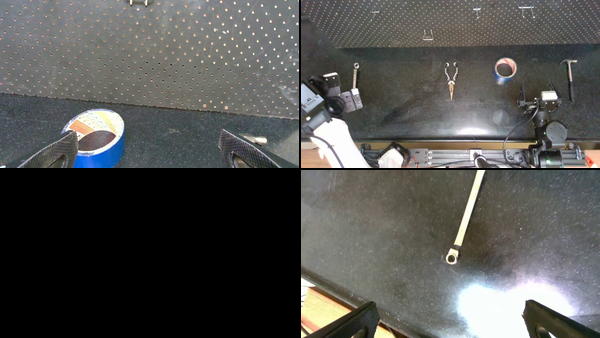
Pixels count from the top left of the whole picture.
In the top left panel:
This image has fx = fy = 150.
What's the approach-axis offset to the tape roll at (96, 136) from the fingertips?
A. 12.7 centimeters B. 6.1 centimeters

A

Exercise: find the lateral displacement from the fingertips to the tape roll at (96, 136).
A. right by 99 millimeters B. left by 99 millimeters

B

